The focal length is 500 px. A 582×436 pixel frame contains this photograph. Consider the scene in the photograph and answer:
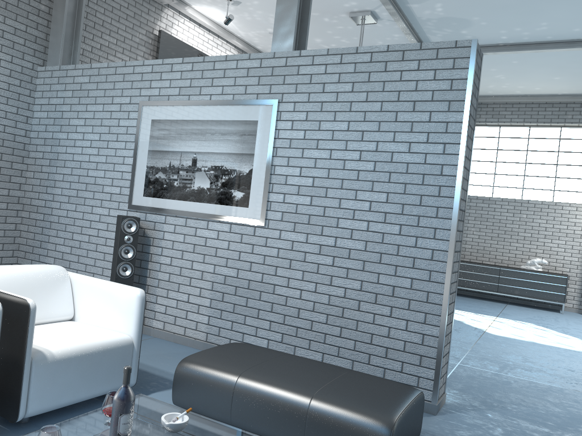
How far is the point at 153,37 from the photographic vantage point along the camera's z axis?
6853 mm

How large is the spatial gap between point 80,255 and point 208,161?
1.76 meters

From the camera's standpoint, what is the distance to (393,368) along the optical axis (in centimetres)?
348

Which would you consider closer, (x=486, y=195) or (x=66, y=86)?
(x=66, y=86)

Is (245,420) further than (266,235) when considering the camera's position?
No

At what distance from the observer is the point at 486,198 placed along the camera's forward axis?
1012 centimetres

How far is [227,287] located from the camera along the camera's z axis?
4.15 metres

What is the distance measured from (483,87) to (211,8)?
5329mm

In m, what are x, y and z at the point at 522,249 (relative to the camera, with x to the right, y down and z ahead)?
(4.48, 0.61, 9.77)

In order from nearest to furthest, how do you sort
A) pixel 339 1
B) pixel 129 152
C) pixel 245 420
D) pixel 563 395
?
pixel 245 420, pixel 563 395, pixel 129 152, pixel 339 1

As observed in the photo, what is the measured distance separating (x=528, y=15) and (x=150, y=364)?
5.93m

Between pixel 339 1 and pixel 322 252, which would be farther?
pixel 339 1

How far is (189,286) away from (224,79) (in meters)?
1.80

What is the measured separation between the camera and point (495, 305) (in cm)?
913

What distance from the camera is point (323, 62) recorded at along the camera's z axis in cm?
384

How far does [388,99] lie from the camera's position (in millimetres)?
3585

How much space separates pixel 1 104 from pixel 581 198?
9537 millimetres

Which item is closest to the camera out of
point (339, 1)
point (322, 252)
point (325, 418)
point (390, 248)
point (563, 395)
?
point (325, 418)

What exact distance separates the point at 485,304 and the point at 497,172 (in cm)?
280

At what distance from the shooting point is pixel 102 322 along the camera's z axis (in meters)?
3.20

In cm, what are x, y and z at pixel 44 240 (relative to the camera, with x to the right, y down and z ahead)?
(-257, 24, 525)

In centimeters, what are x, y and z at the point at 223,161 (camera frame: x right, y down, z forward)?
(-57, -47, 421)

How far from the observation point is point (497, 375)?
4462mm
